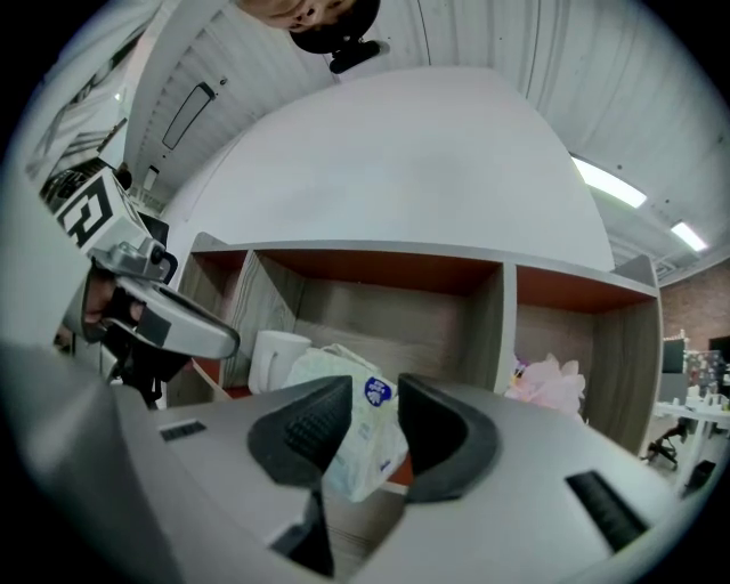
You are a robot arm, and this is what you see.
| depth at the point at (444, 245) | 14.3 centimeters |
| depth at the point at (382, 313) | 27.2 centimeters |
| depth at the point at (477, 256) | 13.0 centimeters |
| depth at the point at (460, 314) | 23.5 centimeters |
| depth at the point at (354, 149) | 40.3 centimeters |
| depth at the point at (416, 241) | 28.0 centimeters |
